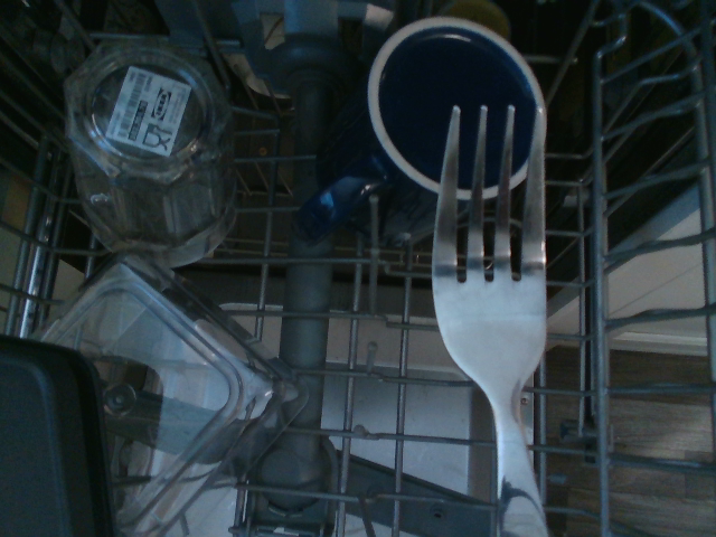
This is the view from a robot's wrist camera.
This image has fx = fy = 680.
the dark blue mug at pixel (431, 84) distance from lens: 284 mm
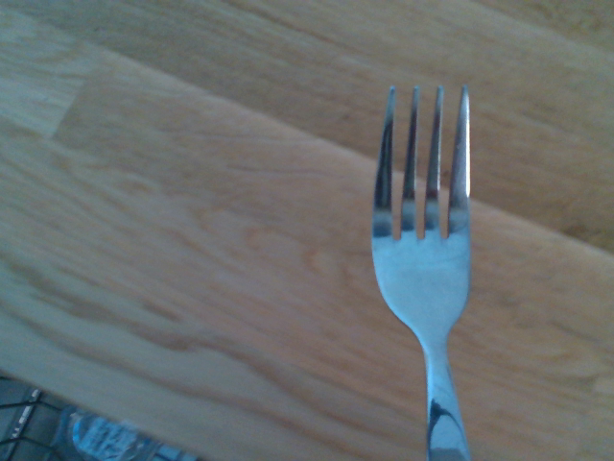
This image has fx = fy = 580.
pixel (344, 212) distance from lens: 254 mm
